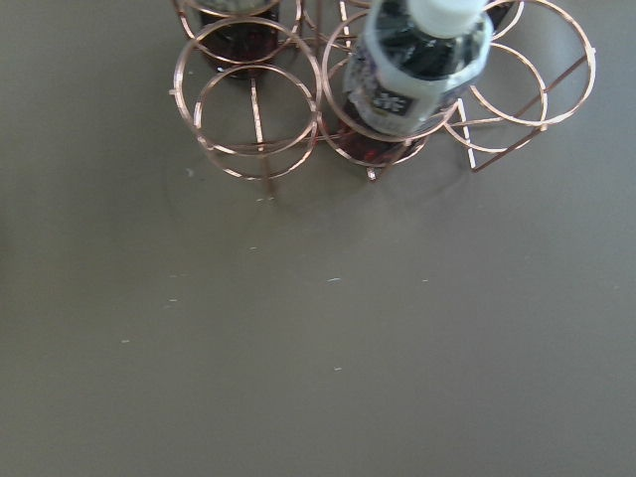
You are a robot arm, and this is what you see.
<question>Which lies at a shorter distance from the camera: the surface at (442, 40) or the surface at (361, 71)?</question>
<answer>Pretty sure it's the surface at (442, 40).</answer>
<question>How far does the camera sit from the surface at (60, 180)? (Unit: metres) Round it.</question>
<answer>0.37 m or so.</answer>
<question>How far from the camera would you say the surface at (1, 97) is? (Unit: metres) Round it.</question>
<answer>Somewhere near 0.38 m.</answer>
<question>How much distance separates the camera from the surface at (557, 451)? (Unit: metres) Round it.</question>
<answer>That's 0.39 m.</answer>
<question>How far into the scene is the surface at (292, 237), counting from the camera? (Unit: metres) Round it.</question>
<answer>Its depth is about 0.38 m.</answer>
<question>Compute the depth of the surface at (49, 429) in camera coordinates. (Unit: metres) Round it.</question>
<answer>The camera is 0.35 m from the surface at (49, 429).</answer>
